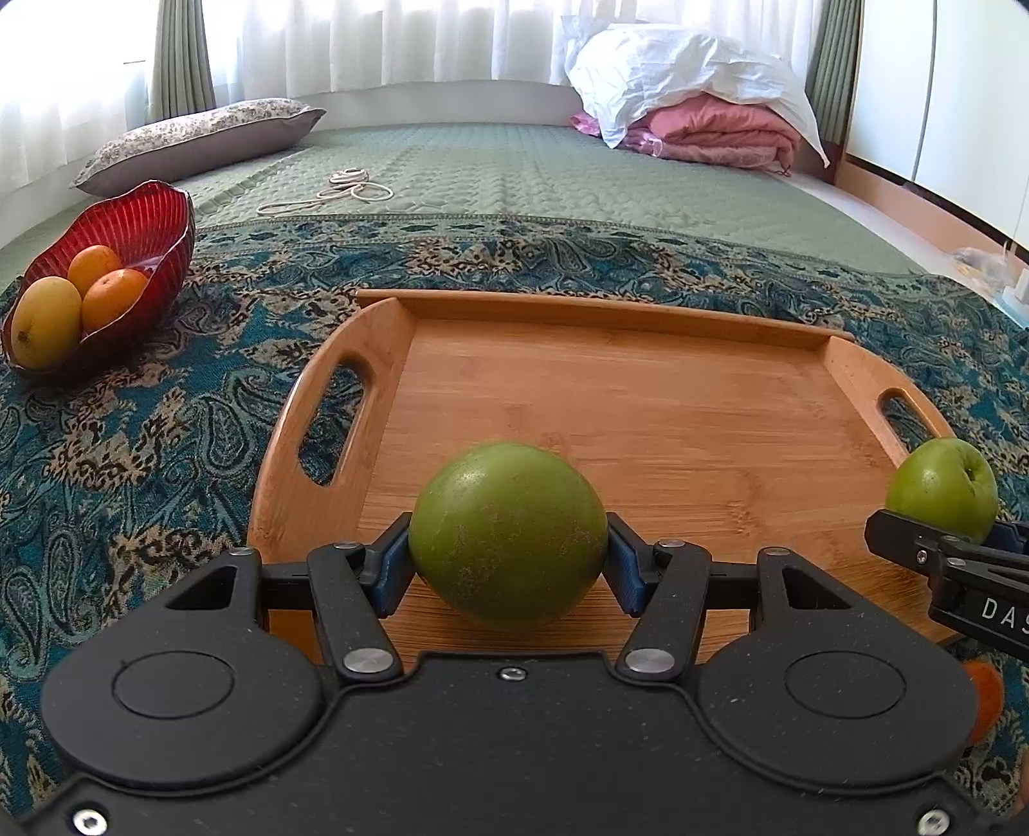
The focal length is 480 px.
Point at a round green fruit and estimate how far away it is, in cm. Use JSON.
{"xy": [507, 514], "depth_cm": 11.4}
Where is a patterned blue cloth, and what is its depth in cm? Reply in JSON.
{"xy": [161, 450], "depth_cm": 20.8}
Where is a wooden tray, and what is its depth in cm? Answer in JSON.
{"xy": [611, 385], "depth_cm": 26.5}
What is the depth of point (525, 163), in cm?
82.5
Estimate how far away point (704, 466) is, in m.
0.22
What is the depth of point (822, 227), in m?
0.71
